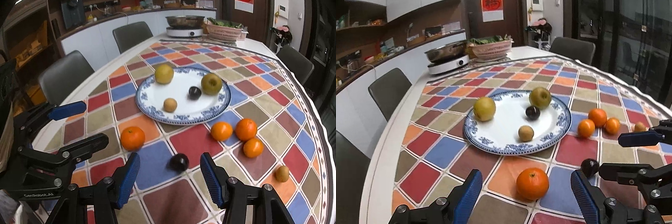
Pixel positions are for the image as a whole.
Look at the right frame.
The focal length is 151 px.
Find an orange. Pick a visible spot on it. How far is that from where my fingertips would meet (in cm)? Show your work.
Where the fingertips would meet: pixel (526, 172), depth ≈ 13.1 cm
Orange: pixel (532, 183), depth ≈ 16.4 cm
Ahead = object depth - fingertip depth = 16.4 - 13.1 = 3.3 cm
Right of the fingertips ≈ 0.7 cm
Down from the fingertips ≈ 2.2 cm
Total distance = √(ahead² + right² + down²) = √(3.3² + 0.7² + 2.2²) = 4.0 cm
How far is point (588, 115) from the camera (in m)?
0.312
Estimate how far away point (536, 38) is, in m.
1.913
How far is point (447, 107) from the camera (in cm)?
37.1
